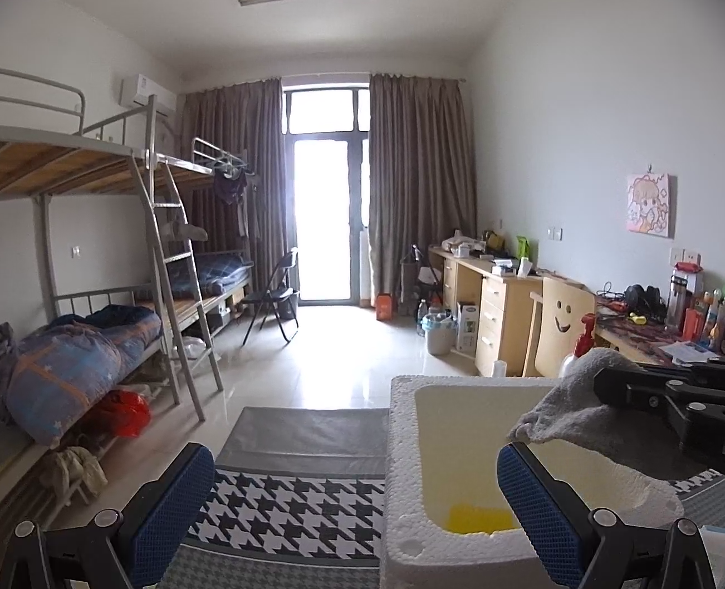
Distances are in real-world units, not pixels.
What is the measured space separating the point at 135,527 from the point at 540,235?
8.937ft

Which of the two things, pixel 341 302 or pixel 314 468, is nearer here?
pixel 314 468

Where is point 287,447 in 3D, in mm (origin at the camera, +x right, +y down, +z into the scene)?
(-101, 202, 418)

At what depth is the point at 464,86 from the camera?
342.3 centimetres

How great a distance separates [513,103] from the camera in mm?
2493

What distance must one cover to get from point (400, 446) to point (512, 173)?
3095mm

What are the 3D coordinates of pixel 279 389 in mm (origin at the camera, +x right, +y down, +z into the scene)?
(-532, 601, 2081)

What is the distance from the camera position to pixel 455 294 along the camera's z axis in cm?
272.9

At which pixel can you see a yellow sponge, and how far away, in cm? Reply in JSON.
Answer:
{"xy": [478, 517], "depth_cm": 24.7}

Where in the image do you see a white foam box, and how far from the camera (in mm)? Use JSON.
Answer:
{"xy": [408, 492], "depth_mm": 148}

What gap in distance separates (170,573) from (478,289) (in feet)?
8.809

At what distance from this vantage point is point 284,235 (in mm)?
3693

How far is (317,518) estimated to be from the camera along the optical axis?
29.7 cm

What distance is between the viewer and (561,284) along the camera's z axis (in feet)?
3.864

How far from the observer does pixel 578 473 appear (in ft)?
0.736

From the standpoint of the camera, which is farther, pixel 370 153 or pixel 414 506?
pixel 370 153

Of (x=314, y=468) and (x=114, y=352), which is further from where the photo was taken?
(x=114, y=352)

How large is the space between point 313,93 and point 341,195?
1.347 metres

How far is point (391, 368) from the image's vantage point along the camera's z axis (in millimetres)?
2416
